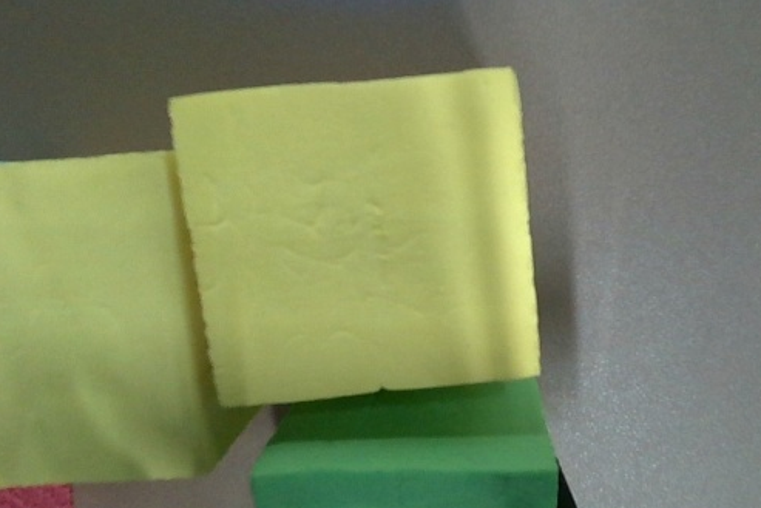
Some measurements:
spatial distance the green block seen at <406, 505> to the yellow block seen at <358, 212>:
0.05 meters
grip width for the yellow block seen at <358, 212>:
0.06 meters
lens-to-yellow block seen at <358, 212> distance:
0.11 meters
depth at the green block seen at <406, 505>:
0.11 meters
